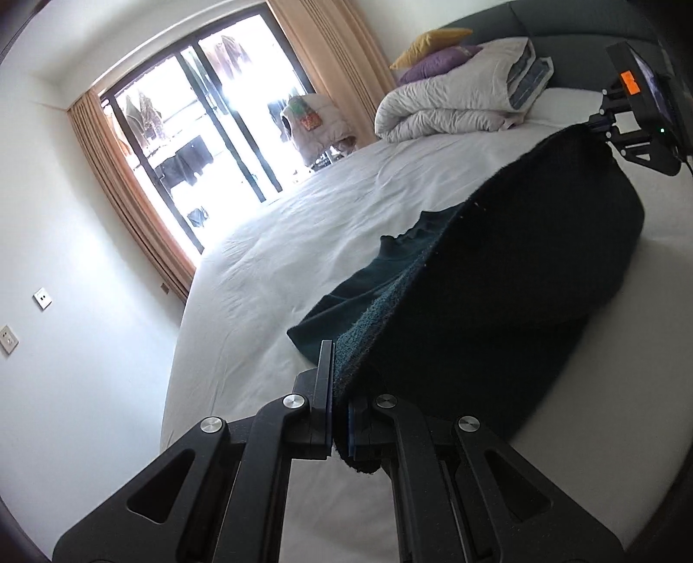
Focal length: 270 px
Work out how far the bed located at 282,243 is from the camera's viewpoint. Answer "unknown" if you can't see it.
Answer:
roughly 76.1cm
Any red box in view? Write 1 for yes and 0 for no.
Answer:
0
